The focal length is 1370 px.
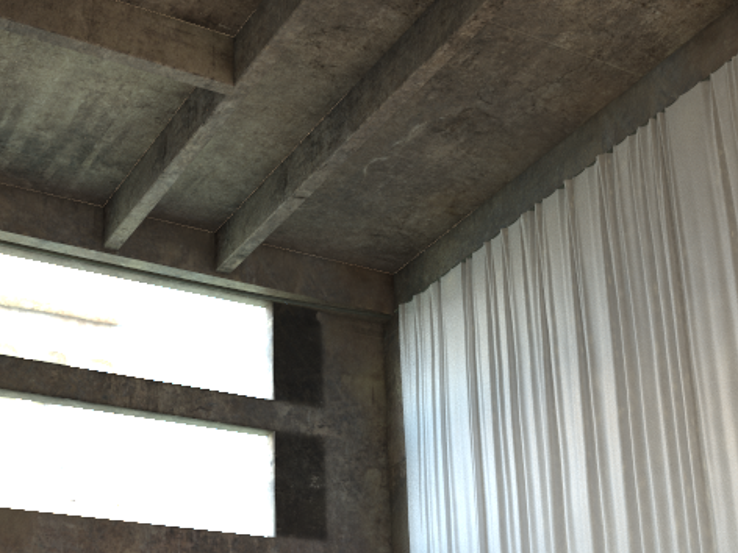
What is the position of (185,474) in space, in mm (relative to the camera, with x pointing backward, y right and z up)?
(-43388, -5816, -6246)

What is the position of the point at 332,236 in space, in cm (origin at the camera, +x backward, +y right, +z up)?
(-1761, -46, 48)

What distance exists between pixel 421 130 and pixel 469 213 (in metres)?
1.99

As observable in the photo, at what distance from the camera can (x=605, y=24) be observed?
45.4 ft

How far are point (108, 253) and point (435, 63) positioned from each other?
5179 mm

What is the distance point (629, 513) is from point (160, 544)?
565 cm

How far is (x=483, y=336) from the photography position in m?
16.0

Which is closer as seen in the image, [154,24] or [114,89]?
[154,24]

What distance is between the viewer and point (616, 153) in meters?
14.5

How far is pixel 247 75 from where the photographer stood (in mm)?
13519

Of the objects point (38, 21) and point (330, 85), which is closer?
point (38, 21)

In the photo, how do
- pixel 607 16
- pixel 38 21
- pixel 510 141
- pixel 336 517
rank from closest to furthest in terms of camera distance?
pixel 38 21, pixel 607 16, pixel 510 141, pixel 336 517

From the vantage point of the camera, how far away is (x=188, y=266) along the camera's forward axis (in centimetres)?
1705

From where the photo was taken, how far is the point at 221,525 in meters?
42.5

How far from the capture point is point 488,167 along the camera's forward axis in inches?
638

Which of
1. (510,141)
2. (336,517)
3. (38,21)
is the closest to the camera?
(38,21)

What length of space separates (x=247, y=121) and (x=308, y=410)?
4053 mm

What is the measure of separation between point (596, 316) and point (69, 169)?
20.4 feet

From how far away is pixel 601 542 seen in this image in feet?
44.0

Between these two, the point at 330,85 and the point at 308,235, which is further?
the point at 308,235

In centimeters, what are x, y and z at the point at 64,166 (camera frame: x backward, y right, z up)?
(-1596, -340, 120)

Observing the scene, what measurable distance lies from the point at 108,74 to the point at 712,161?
6.06 meters

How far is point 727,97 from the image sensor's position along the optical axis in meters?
13.1
